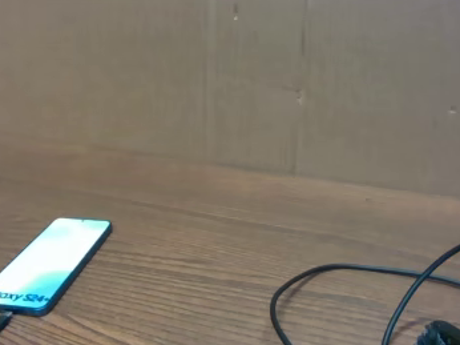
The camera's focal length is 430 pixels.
Input: Should the end effector go left or right so it's aligned with the phone? Answer in JSON.
Output: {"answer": "left"}
Input: How much reach is still needed along the approach axis to get level with the phone? Answer in inches. Round it. Answer in JSON.
Output: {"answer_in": 10}
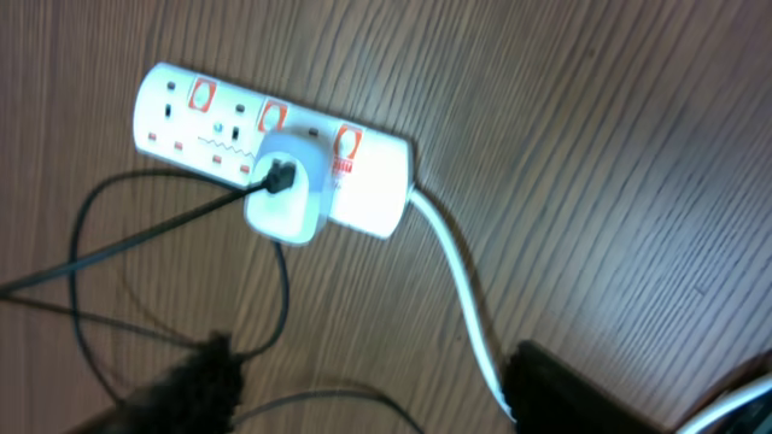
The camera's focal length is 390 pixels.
Input: Should the end effector go left or right so it's aligned with the white socket strip at pixel [205, 119]? Answer in JSON.
Output: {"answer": "left"}
Input: How much reach is still needed along the approach axis to get level with the white socket strip at pixel [205, 119]? Answer in inches. Round it. Answer in JSON.
Output: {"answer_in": 8}
